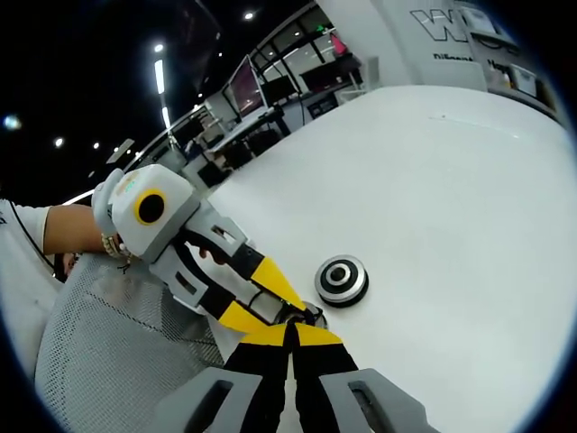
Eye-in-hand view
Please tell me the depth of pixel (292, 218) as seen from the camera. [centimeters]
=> 25.9 centimeters
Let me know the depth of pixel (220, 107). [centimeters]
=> 443.2 centimeters
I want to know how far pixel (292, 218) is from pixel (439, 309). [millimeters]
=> 205 millimeters
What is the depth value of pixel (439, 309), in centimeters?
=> 9.9 centimeters
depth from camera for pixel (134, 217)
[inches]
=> 4.2 inches
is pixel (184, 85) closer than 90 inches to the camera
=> no
